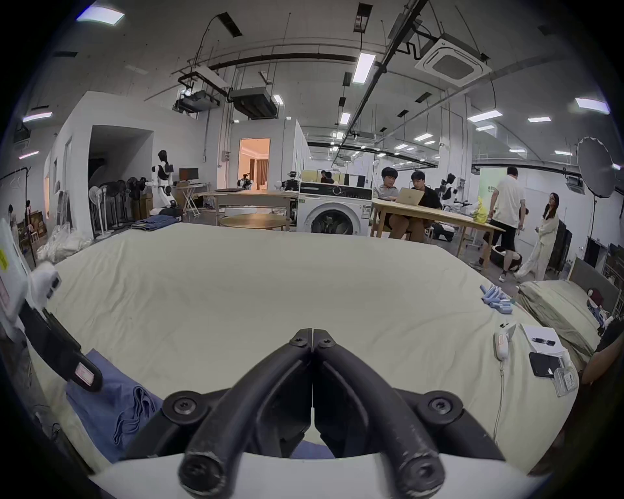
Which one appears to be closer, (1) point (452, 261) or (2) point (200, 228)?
(1) point (452, 261)

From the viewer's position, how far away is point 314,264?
0.620m

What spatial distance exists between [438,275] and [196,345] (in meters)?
0.771

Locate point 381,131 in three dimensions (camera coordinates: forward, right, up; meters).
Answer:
(7.547, 3.436, 5.837)

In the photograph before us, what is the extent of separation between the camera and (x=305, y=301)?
41.5 cm

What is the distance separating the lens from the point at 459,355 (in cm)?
24.7

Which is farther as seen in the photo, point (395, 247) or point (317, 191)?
point (317, 191)

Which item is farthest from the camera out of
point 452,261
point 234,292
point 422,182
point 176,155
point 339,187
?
point 176,155

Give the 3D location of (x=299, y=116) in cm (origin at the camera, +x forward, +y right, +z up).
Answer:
(729.5, -59.3, 633.3)

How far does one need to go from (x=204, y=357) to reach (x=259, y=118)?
7.029 meters

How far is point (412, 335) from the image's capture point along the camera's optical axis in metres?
0.315

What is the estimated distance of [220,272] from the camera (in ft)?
1.639

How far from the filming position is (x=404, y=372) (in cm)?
23.3

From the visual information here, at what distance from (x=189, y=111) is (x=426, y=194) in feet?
22.701

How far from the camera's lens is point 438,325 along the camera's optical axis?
340mm

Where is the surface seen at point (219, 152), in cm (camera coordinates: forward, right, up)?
(501.7, -301.6, 316.8)

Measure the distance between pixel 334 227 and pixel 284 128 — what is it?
5576 mm

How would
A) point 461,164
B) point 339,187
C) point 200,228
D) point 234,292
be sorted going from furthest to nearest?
point 461,164 > point 339,187 > point 200,228 > point 234,292

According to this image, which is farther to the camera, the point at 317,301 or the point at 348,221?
the point at 348,221

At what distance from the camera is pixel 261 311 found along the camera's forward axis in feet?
1.195

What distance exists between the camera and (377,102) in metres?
6.269

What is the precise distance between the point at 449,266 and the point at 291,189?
2.462 metres

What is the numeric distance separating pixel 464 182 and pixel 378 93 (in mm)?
4910
